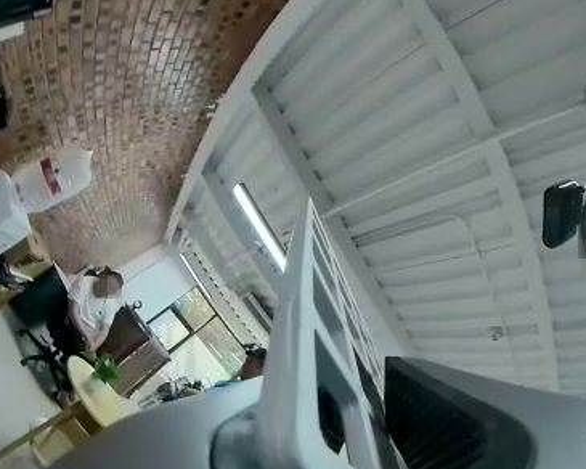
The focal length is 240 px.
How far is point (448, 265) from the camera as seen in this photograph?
1718 mm

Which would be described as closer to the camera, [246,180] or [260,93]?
[260,93]

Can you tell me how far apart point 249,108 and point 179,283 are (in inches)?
160.89

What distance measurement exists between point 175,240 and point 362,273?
4.30m

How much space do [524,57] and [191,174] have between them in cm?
358.7

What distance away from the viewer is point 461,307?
178.7 centimetres

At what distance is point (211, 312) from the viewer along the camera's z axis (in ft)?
17.01

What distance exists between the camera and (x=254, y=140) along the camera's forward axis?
2680 millimetres

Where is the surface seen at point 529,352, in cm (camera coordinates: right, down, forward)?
(213.1, 114.1, 141.7)

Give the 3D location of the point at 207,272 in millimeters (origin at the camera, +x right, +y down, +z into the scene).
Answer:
(-1758, 753, 5060)

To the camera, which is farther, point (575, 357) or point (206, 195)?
point (206, 195)

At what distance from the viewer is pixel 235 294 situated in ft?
15.24

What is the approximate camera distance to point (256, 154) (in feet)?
9.12

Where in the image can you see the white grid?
[329, 339]

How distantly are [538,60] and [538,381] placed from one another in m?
2.94

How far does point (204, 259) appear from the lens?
187.16 inches

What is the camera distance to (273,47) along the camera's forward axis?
63.13 inches

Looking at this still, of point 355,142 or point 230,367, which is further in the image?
point 230,367
